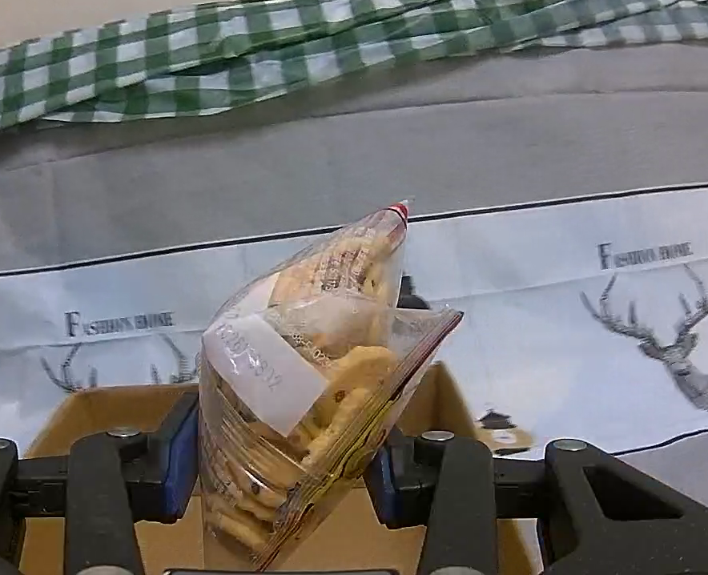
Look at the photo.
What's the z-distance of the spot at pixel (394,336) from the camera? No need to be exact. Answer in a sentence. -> The camera is 5 in from the spot at pixel (394,336).
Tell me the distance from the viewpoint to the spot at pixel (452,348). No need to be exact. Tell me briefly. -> Close to 25 in.
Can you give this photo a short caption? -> Robot gripper holding a snack bag
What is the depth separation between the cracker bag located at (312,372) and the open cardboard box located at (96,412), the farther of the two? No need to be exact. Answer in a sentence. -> The gap is 12 in.
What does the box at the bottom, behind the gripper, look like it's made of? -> Brown cardboard
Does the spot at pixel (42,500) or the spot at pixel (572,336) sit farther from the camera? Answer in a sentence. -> I think the spot at pixel (572,336).
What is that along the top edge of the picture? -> It's a green and white checkered cloth.
